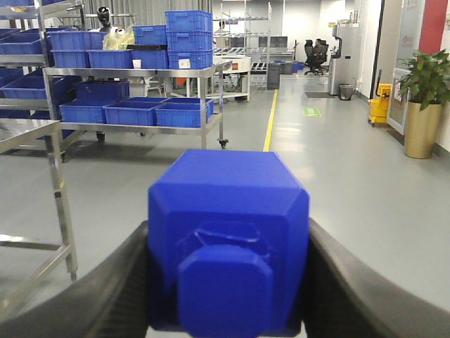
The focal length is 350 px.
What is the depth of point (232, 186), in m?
0.099
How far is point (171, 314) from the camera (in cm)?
9.7
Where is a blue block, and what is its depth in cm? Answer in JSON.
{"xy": [249, 208], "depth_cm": 9.1}
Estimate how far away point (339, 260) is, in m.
0.088
